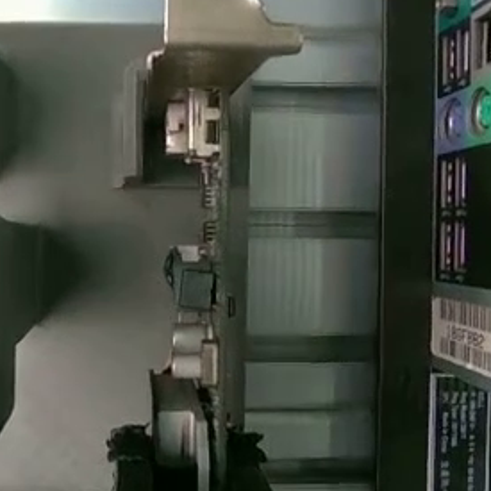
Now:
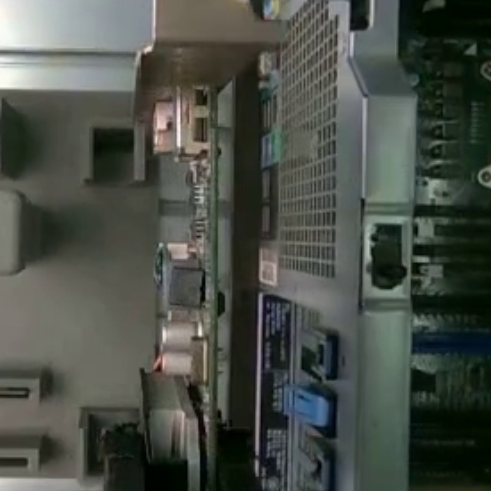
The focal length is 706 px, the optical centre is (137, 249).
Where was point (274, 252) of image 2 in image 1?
[488, 312]
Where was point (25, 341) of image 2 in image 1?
[20, 461]
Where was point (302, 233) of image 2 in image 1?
out of view
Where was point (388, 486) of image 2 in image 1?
out of view
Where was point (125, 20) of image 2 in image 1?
out of view
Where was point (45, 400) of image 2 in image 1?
out of view
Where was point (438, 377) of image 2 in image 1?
out of view
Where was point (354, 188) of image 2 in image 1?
out of view
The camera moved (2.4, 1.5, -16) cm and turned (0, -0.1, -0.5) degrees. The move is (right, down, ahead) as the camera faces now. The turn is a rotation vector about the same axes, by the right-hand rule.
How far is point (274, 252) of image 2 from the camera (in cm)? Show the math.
Match in image 1: (488, 312)
Lens distortion: small
With the camera's turn undone = (488, 312) rotated by (0, 0.1, 0.5) degrees = (489, 315)
Parallax in x = 489 − 274 = 215 px
Pixels from centre = 489 − 137 = 352 px
Depth = (focal length × move right − pixels from centre × move ahead) / parallax = (706 × 2.4 − 352 × (-16)) / 215 = (1694.4 − (-5632)) / 215 = 7326.4 / 215 = 34.1 cm
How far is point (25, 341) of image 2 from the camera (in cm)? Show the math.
Match in image 1: (20, 461)
Lens distortion: small
With the camera's turn undone = (20, 461) rotated by (0, 0.1, 0.5) degrees = (19, 460)
Parallax in y = 460 − 341 = 119 px
Pixels from centre = 460 − 249 = 211 px
Depth = (focal length × move down − pixels from centre × move ahead) / parallax = (706 × 1.5 − 211 × (-16)) / 119 = (1059 − (-3376)) / 119 = 4435 / 119 = 37.3 cm
